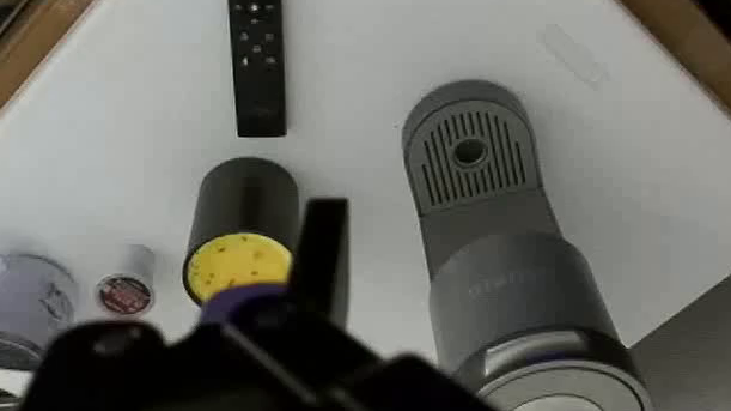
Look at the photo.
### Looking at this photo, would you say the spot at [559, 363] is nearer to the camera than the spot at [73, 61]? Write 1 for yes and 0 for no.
1

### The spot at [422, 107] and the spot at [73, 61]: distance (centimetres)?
They're about 27 cm apart.

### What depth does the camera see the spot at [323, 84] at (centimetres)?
69 cm or so.

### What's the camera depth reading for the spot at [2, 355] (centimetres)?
Roughly 71 cm from the viewpoint.

